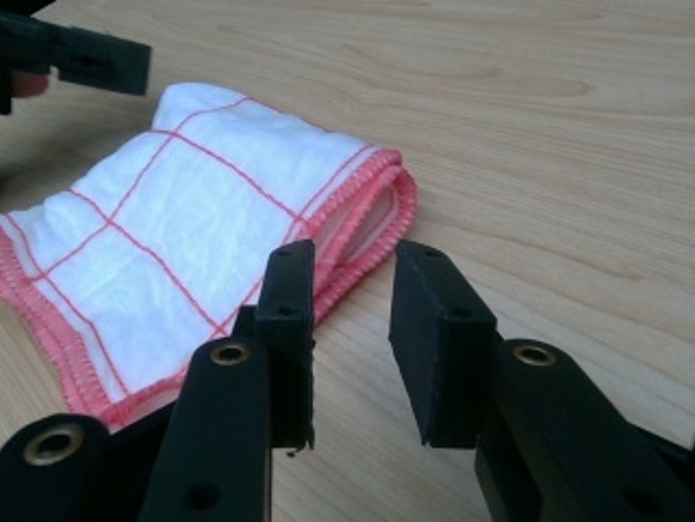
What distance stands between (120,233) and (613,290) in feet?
0.594

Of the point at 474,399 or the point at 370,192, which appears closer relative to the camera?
the point at 474,399

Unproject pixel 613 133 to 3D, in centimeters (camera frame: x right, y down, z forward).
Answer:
(10.7, -5.1, 19.9)

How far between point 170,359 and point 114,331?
29 mm

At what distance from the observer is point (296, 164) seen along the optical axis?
6.61 inches

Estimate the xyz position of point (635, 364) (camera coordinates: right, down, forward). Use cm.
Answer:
(8.0, 2.9, 13.9)

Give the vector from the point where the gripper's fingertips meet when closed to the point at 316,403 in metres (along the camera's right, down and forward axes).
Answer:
(-0.009, 0.037, 0.033)

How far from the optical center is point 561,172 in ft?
0.623

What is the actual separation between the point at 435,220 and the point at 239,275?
3.04 inches

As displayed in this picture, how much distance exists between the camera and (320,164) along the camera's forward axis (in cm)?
16.5

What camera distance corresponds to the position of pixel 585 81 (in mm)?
223

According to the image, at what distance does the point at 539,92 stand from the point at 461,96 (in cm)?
3.4

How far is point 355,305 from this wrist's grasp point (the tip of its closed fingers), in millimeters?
54

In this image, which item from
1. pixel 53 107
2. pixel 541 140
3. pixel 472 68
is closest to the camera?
pixel 541 140

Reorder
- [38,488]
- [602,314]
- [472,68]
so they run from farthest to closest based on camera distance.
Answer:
[472,68] > [602,314] > [38,488]

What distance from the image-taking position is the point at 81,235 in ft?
0.632

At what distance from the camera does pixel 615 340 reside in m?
0.144

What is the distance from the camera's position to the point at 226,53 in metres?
0.313

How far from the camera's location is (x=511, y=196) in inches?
7.33

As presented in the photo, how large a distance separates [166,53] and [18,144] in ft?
0.394

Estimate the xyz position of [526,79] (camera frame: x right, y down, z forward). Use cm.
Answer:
(8.5, -8.7, 23.3)

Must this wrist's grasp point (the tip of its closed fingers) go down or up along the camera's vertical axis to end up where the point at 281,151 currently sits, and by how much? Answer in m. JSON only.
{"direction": "up", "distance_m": 0.047}

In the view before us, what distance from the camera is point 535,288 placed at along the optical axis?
15.9 centimetres

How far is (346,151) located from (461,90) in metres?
0.101

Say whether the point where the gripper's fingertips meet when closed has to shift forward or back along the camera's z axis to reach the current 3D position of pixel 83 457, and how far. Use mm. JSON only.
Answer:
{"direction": "back", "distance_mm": 59}

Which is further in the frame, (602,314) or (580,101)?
(580,101)

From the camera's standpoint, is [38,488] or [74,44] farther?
[74,44]
